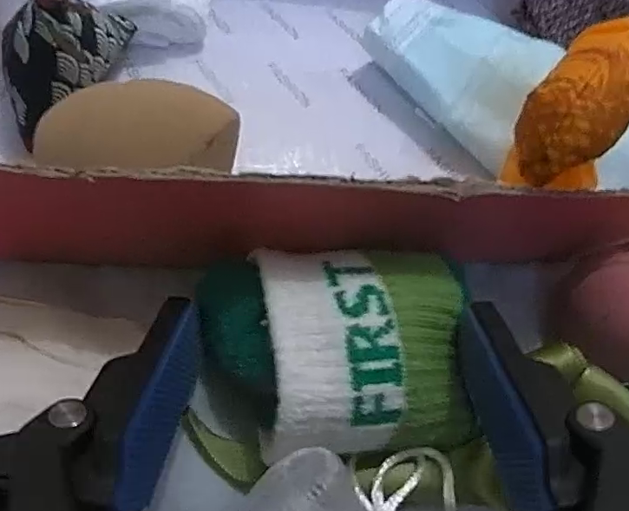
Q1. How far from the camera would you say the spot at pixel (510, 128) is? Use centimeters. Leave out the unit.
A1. 17.0

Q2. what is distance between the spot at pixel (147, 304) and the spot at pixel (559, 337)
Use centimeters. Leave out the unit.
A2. 11.6

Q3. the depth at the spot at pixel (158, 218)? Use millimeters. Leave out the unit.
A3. 114

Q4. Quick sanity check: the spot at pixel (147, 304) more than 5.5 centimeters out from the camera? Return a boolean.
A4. true

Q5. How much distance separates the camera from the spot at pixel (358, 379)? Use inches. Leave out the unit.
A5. 4.1

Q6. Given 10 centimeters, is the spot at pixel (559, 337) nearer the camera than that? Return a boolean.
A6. false

